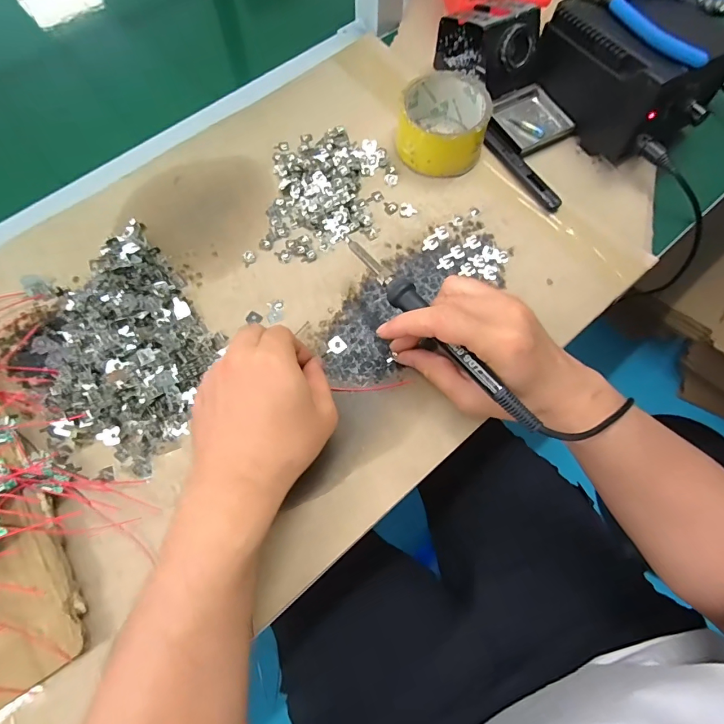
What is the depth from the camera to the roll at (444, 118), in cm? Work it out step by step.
Edges: (444, 70), (444, 177)
Actual span parallel to the image plane ≈ 10.4 cm
Apparent span = 177 − 70 = 107 px
Focal length ≈ 410 px
Depth = focal length × actual span / apparent span = 410 × 10.4 / 107 = 39.9 cm
